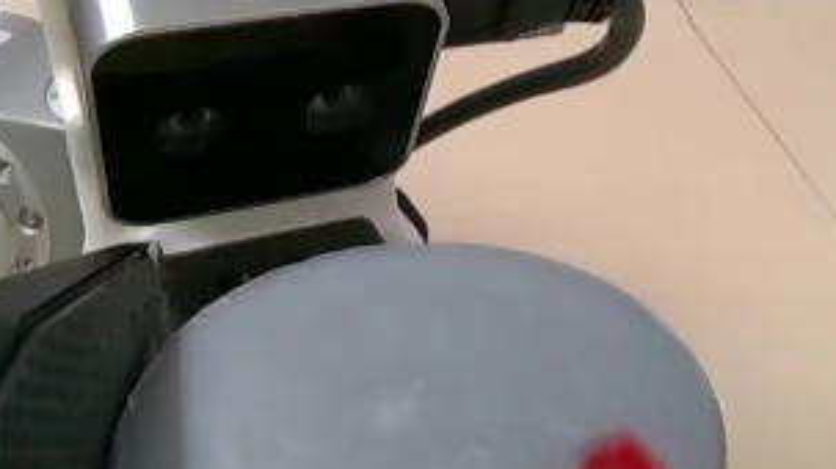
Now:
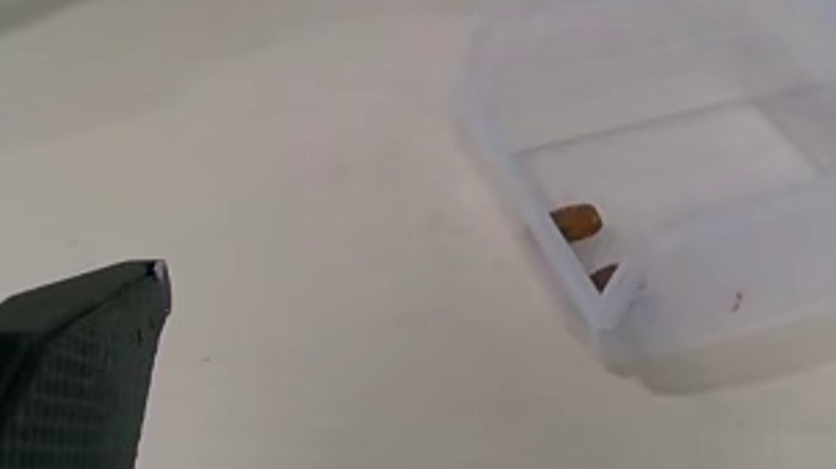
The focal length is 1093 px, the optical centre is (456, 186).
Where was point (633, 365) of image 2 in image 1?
out of view
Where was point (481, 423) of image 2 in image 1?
out of view
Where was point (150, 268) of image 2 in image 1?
on the gripper
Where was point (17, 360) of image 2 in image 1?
on the gripper
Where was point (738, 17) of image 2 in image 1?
out of view
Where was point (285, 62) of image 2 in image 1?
out of view
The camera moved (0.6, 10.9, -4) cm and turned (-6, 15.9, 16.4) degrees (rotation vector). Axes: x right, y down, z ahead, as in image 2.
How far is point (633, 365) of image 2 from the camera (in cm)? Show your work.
Match in image 1: out of view, so can't triangulate
Depth ≈ 27.4 cm
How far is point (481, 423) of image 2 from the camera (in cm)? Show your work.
Match in image 1: out of view, so can't triangulate
Depth ≈ 26.3 cm
